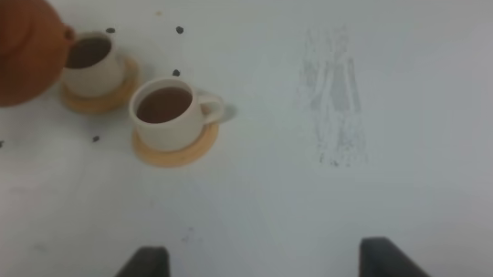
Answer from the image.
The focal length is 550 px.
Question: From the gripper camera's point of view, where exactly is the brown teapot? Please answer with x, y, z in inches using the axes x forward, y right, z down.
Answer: 13.8, -5.6, -2.1

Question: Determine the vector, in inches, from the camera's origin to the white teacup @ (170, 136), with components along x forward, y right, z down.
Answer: 17.0, -2.0, 0.2

